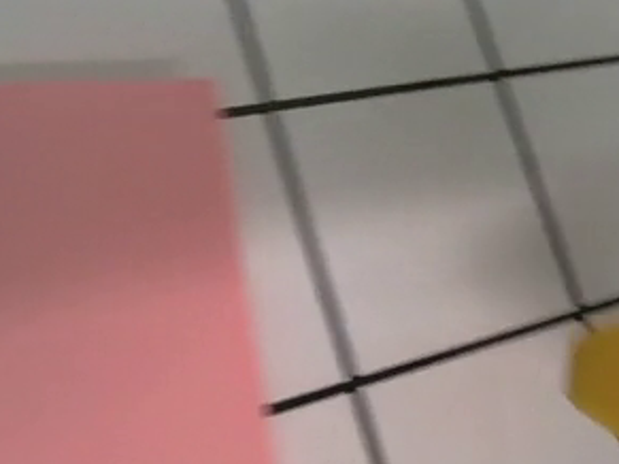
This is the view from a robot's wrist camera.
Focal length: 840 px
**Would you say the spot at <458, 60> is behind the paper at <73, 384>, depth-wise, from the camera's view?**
Yes

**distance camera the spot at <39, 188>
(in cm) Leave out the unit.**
26.3

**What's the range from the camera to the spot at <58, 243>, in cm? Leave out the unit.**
26.0

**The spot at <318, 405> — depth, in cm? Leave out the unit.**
27.3

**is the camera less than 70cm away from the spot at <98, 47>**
Yes

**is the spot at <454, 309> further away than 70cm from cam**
No

